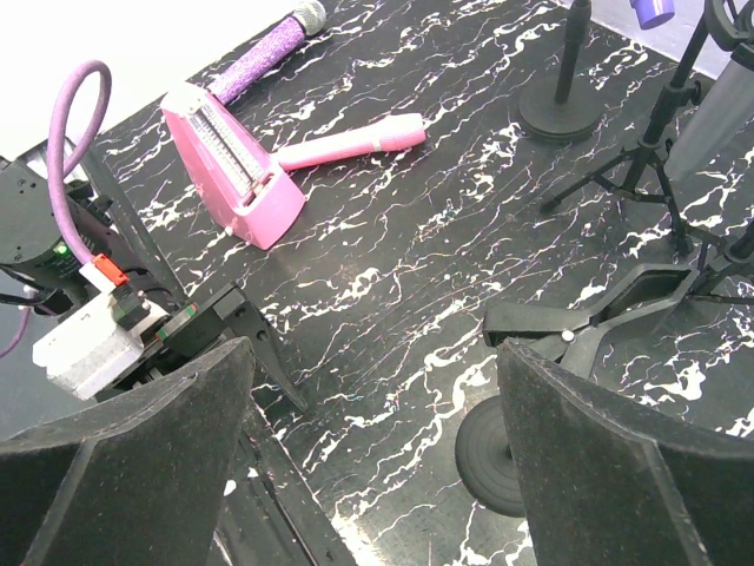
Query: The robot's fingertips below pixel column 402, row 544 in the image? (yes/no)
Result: no
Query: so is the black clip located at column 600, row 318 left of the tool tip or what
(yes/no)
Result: no
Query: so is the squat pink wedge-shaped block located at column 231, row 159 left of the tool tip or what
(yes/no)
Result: yes
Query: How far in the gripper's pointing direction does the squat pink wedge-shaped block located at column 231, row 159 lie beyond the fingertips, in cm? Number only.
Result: 36.1
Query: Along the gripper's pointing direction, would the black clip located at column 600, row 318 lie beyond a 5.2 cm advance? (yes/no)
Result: no
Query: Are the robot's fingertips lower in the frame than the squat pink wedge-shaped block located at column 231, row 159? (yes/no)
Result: yes
